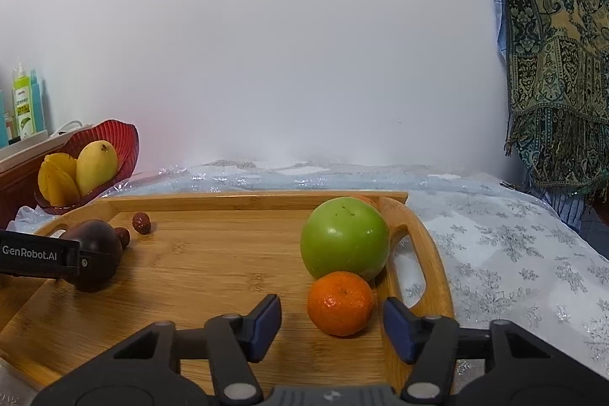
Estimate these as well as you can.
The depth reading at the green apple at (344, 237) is 18.2 cm.
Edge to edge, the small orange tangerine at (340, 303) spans 3.7 cm.
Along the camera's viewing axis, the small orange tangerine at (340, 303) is 15.9 cm out.
